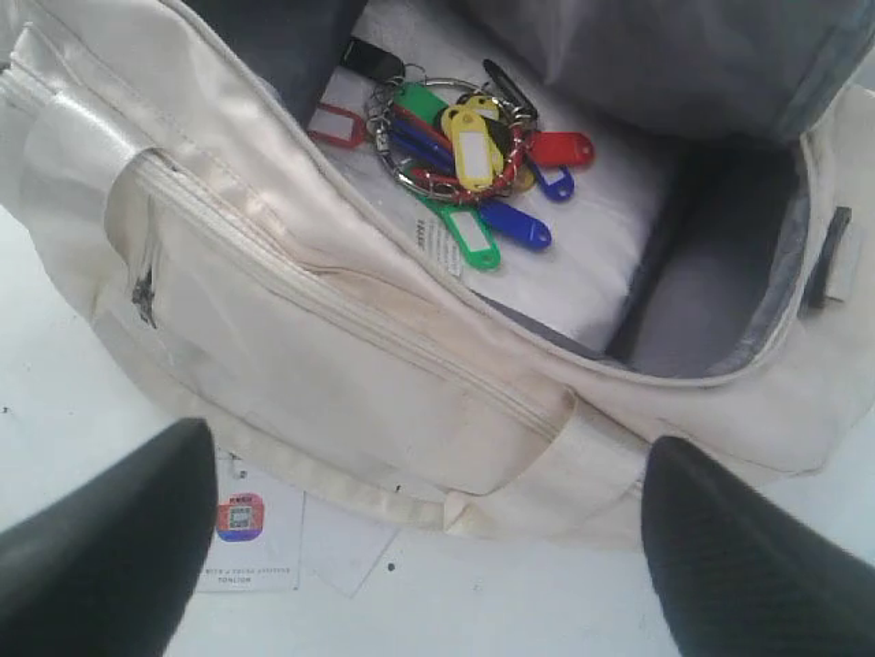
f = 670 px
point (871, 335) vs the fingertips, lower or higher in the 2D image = higher
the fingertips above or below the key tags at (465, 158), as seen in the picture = below
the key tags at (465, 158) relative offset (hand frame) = right by 2.0 centimeters, up by 1.4 centimeters, forward by 28.0 centimeters
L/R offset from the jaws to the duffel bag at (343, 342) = left by 3.7 centimeters
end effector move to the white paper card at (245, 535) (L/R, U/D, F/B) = left by 10.4 centimeters, down by 18.5 centimeters, forward by 21.1 centimeters
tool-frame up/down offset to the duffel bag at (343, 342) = down by 4.6 centimeters
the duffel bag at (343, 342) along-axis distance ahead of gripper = 16.1 centimeters
